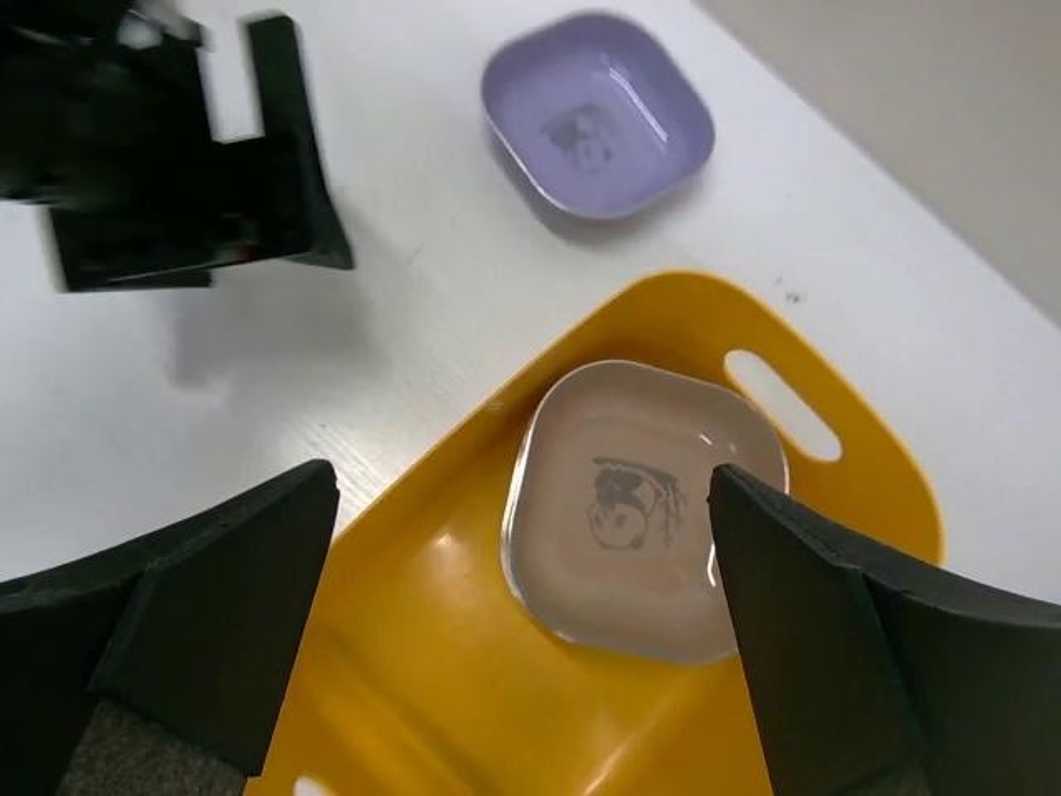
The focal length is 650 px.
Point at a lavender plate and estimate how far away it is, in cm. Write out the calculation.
Position in the image: (591, 106)
Edges: (538, 32), (656, 198)
Size in pixels = √((656 − 538)² + (198 − 32)²) = 204 px
True size ≈ 14.0 cm
Distance from the camera = focal length × true size ÷ size in pixels = 650 × 14.0 ÷ 204 = 44.6 cm
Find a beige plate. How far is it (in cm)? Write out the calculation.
Position in the image: (605, 534)
Edges: (597, 645), (683, 376)
Size in pixels = √((683 − 597)² + (645 − 376)²) = 282 px
True size ≈ 14.5 cm
Distance from the camera = focal length × true size ÷ size in pixels = 650 × 14.5 ÷ 282 = 33.4 cm
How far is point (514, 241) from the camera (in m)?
0.433
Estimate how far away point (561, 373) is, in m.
0.347
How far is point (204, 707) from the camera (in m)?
0.093
